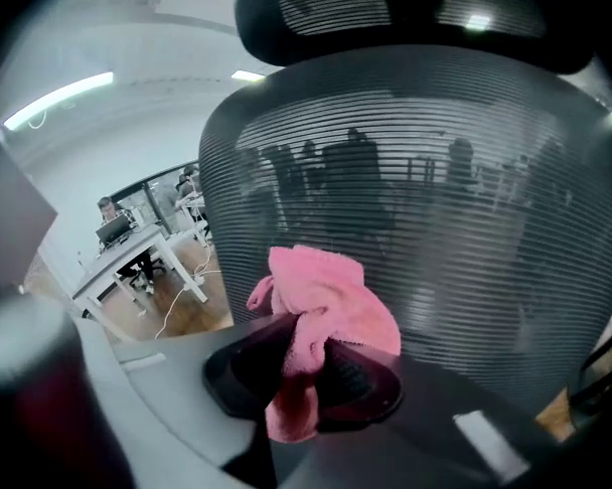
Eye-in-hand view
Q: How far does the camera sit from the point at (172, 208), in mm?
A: 2428 mm.
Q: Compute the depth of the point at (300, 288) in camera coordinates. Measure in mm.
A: 98 mm.
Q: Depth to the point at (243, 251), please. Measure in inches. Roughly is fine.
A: 6 in.
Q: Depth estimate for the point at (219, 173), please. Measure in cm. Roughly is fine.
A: 13 cm.
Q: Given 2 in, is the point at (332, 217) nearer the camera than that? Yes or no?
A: No.
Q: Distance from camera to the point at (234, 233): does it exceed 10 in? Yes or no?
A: No.
